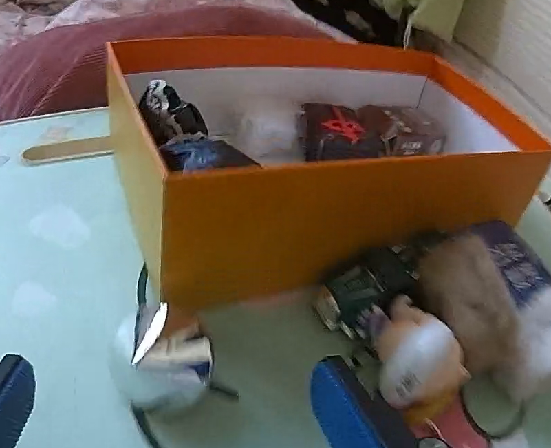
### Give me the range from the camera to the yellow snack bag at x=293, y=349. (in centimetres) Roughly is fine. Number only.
no yellow snack bag in view

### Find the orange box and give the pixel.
x=343, y=216

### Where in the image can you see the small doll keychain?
x=419, y=359

